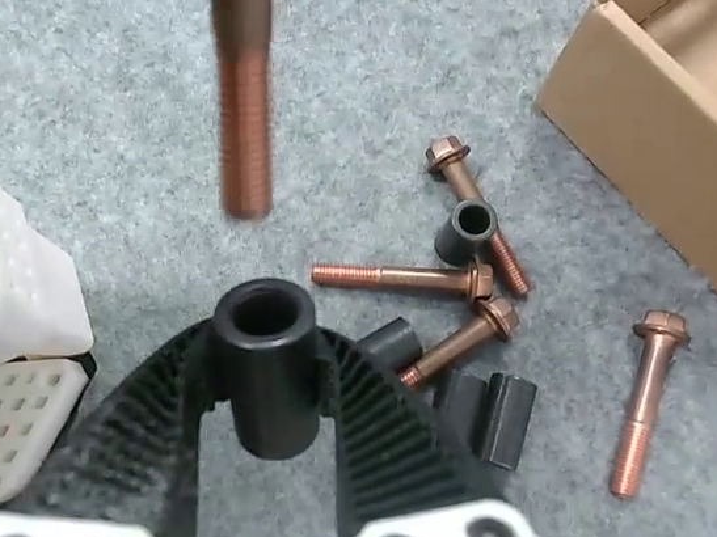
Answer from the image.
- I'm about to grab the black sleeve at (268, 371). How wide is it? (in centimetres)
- 2.2 centimetres
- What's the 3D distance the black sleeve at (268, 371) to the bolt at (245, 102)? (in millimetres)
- 52 millimetres
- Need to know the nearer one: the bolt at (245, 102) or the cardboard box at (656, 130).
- The bolt
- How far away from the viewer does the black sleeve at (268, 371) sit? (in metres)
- 0.118 metres
